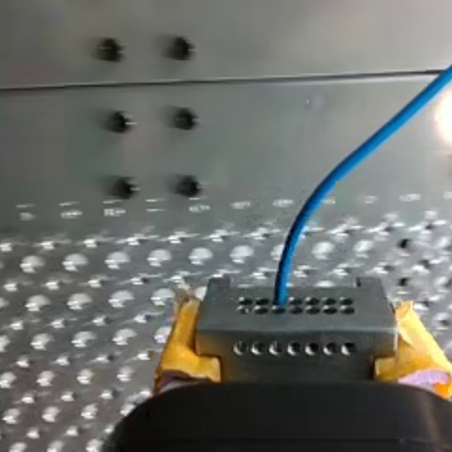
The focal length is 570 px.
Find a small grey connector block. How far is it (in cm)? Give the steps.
Pixel: (313, 339)
Opposite edges: (196, 331), (394, 328)
Size in the image = sqrt((394 - 196)^2 + (331 - 328)^2) = 198 px
Actual size: about 4.1 cm
Distance from the camera = focal length * actual size / size in the image = 570 * 4.1 / 198 = 11.8 cm
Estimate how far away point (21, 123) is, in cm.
25.7
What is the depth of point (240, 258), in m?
0.28
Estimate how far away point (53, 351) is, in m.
0.28
